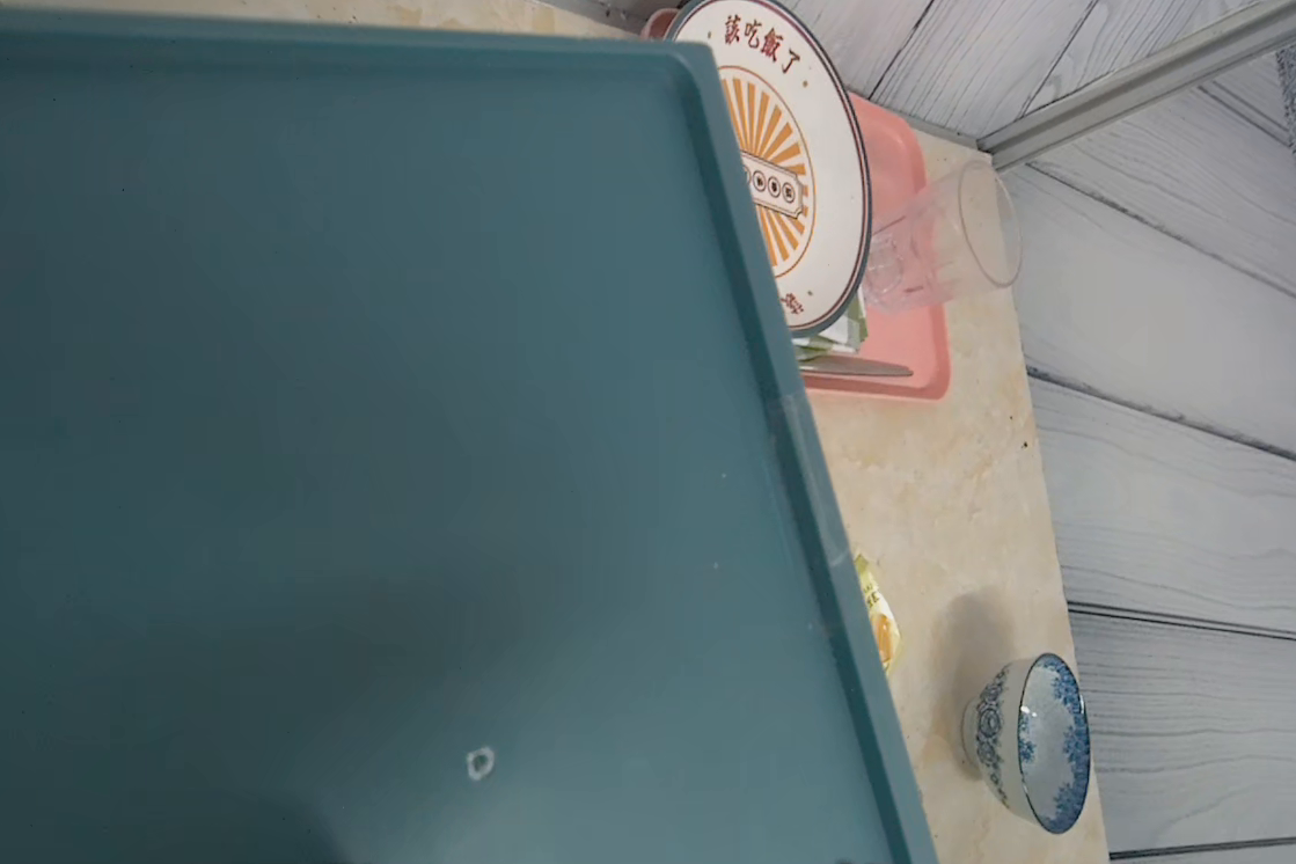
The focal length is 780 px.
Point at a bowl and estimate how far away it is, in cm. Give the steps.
Pixel: (1030, 709)
Edges: (1017, 660), (1037, 822)
Span in the image = sqrt((1037 - 1017)**2 + (822 - 660)**2) = 163 px
Physical span ~ 11.4 cm
Depth = focal length * physical span / span in the image = 780 * 11.4 / 163 = 54.6 cm
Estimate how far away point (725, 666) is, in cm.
14.3
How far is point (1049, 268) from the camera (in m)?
0.746
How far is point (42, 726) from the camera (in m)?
0.088
